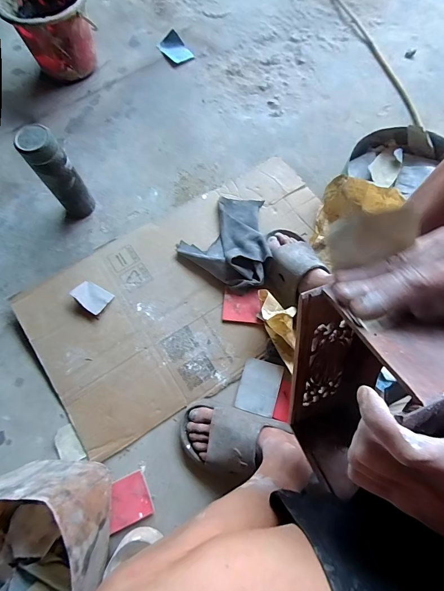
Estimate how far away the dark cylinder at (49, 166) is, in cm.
67.4
